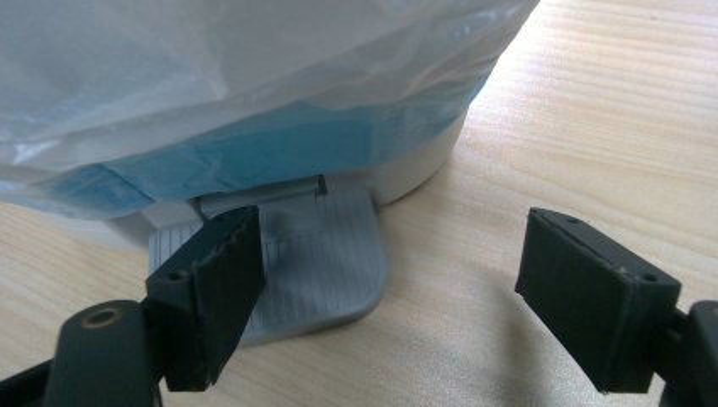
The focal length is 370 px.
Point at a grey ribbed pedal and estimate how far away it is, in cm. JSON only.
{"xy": [325, 263], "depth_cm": 9.7}
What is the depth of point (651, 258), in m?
0.117
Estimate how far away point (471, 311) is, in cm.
11.0
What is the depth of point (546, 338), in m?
0.105
